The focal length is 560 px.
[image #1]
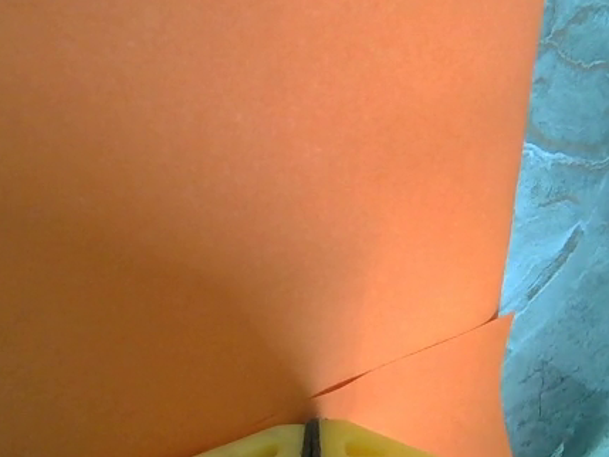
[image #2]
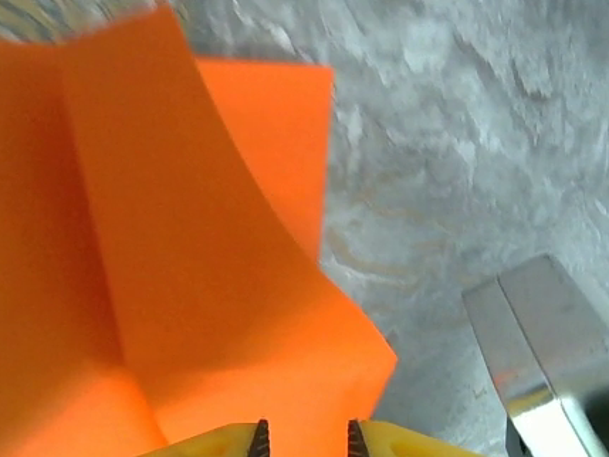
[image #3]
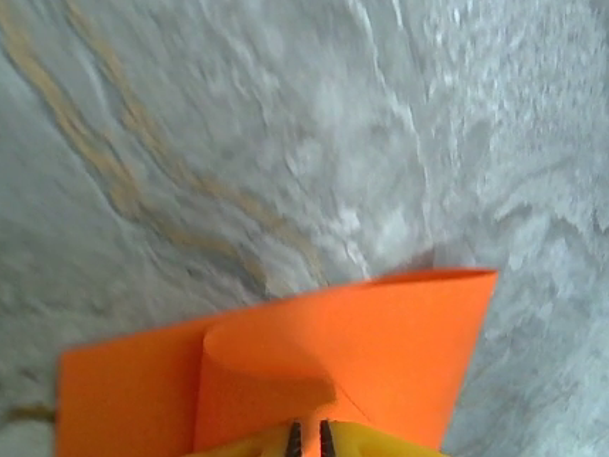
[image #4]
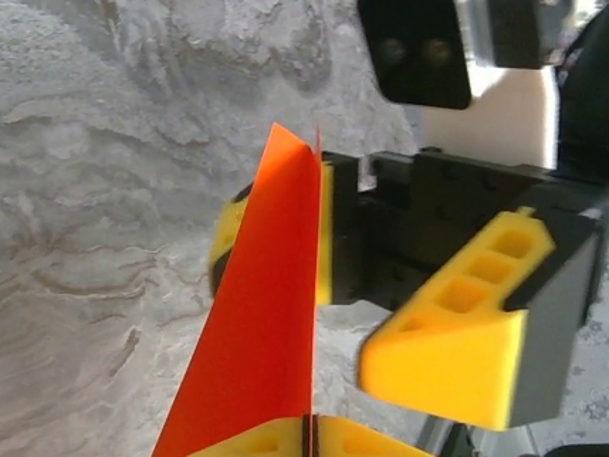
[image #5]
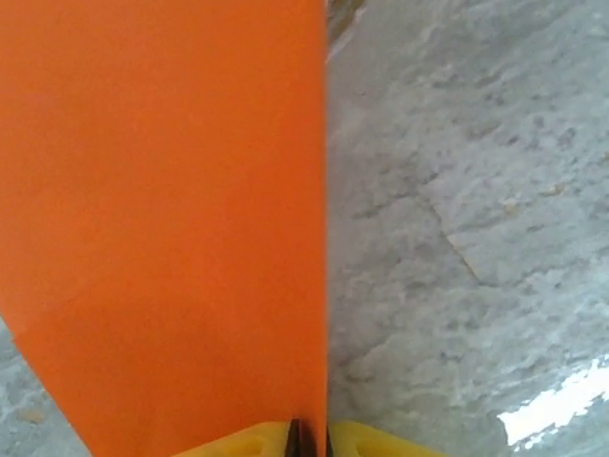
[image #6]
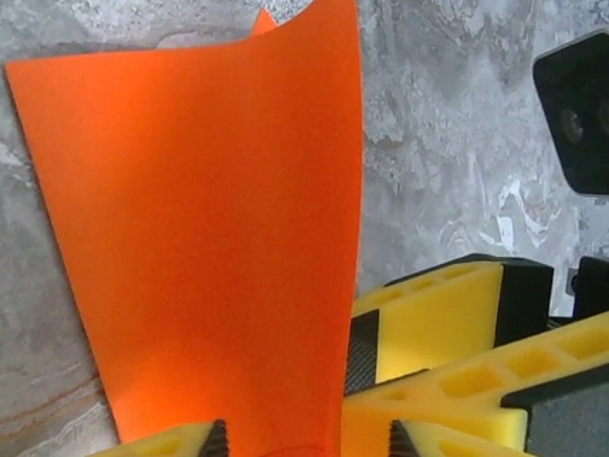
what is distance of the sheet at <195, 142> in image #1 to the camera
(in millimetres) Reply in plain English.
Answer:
About 66 mm from the camera.
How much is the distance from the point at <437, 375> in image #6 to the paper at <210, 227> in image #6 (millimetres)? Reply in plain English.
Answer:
Roughly 54 mm.
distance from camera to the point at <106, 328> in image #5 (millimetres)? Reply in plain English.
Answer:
I'd estimate 96 mm.
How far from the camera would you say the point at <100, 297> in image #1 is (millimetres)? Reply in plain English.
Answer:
I'd say 64 mm.
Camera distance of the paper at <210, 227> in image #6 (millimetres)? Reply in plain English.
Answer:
Looks like 111 mm.
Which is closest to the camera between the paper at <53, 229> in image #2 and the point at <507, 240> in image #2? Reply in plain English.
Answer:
Closer: the paper at <53, 229> in image #2
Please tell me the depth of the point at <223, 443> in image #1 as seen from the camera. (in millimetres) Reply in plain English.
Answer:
The depth is 81 mm.
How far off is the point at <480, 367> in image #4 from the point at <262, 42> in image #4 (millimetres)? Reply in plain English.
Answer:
Roughly 319 mm.
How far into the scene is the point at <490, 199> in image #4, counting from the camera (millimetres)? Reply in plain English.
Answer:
I'd say 186 mm.
